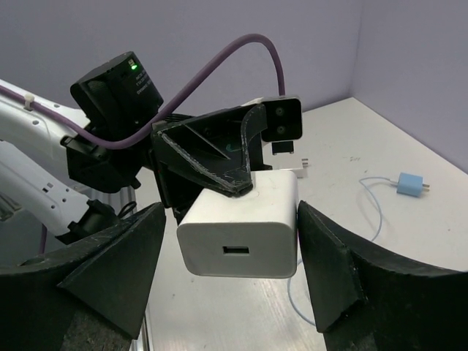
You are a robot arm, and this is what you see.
Q1. What distance is the white plug block at (x=244, y=235) from the robot's fingertips? I need it in millimeters. Leave out the unit.
A1. 27

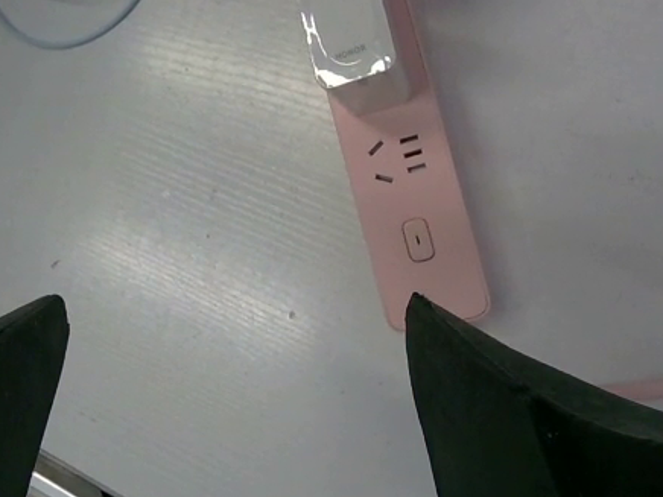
Q2. What distance is the pink power strip from the robot's fingertips? I need it in millimeters. Leave out the unit.
A2. 136

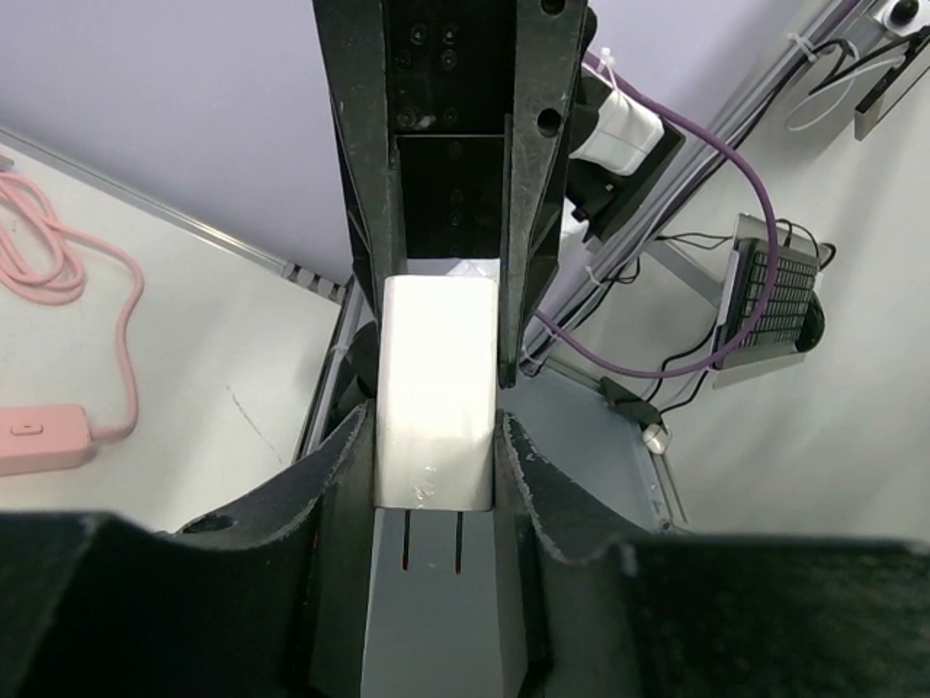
Q3. What distance is the pink power strip at (x=47, y=436) from the robot's fingertips? I need it in millimeters. Leave out the unit.
A3. 403

